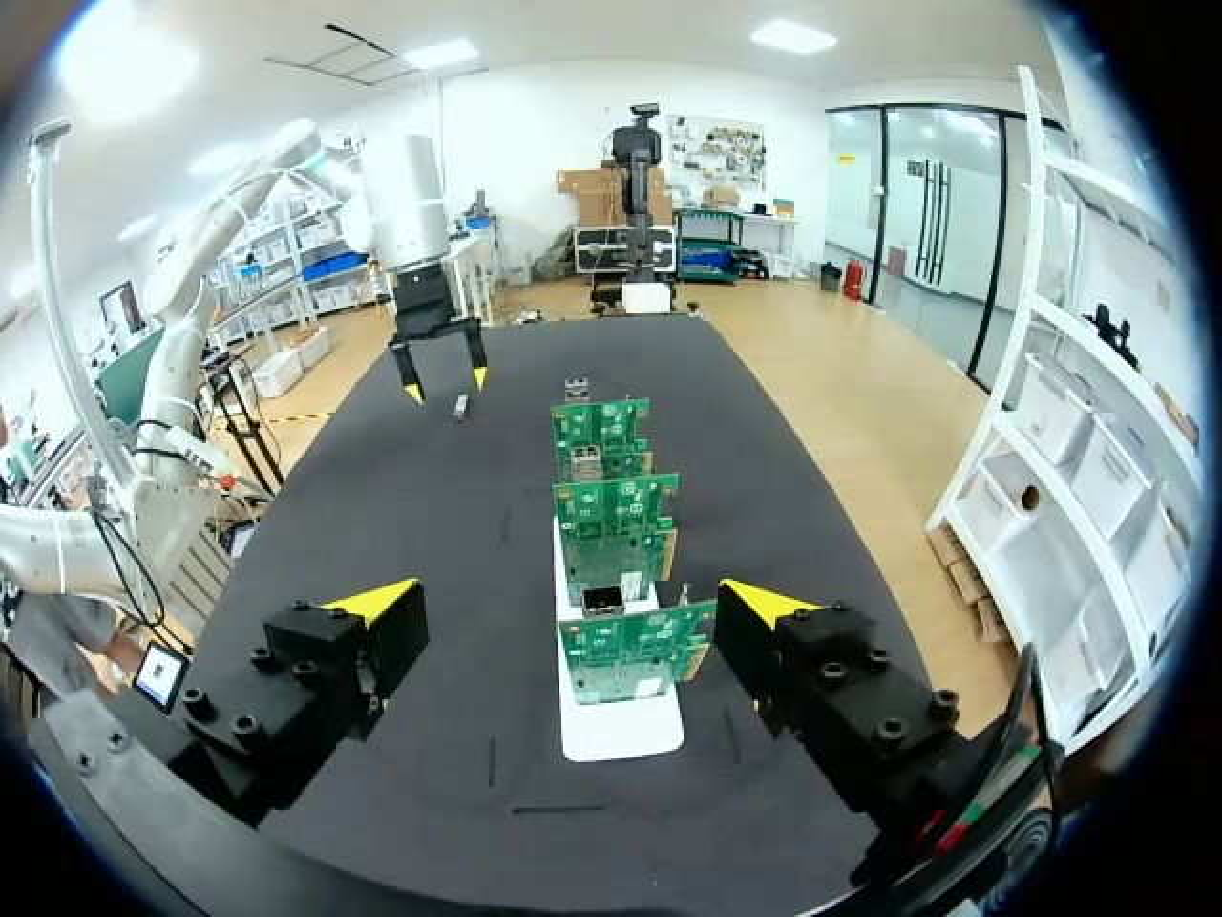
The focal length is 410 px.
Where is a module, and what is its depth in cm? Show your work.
Pixel: (617, 535)
Opposite edges: (562, 545), (676, 534)
Size in the image = √((676 - 562)² + (545 - 534)²) = 115 px
True size ≈ 6.8 cm
Depth = focal length · true size / size in the image = 410 · 6.8 / 115 = 24.2 cm
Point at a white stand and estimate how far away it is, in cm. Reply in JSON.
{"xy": [617, 730], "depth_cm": 21.4}
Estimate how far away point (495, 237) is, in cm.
372.9
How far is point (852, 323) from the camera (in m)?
2.756
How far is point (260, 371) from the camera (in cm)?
241.3
